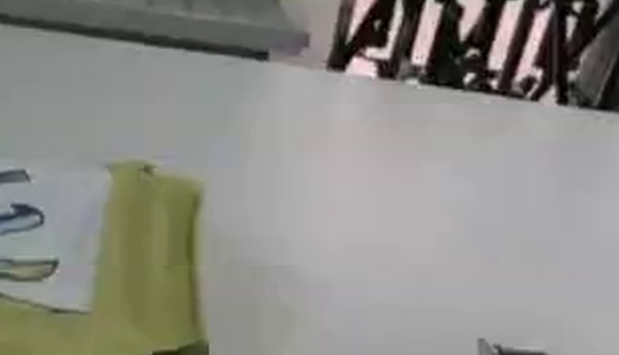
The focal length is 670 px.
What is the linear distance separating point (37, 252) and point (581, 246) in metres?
0.315

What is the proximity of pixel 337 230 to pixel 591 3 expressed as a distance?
1.393m

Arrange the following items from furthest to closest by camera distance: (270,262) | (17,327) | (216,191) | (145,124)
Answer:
(145,124)
(216,191)
(270,262)
(17,327)

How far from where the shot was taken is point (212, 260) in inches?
11.95

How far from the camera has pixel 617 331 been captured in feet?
1.060

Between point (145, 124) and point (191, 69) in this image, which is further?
point (191, 69)

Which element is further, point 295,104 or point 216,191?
point 295,104

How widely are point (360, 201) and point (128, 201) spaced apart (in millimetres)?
171

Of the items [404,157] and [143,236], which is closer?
[143,236]

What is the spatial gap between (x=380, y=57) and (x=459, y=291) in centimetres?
112.0

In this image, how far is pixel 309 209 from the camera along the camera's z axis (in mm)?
371

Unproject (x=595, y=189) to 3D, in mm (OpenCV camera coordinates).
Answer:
(217, 9, 507)

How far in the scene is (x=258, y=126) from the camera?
475 millimetres

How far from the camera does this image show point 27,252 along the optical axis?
22.7cm

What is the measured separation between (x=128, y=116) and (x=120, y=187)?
0.189m

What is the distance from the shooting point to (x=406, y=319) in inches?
11.51

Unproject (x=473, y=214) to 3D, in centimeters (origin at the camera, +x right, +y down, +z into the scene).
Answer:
(10.2, 2.3, 41.6)

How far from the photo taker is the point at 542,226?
420 millimetres

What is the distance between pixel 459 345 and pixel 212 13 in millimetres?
879

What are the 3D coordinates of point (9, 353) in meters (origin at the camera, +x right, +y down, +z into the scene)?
(-0.086, 0.051, 0.189)

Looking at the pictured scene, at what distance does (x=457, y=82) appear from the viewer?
1.297 metres

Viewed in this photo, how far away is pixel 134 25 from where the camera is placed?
1.002 metres

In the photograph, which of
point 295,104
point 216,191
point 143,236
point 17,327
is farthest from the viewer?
point 295,104
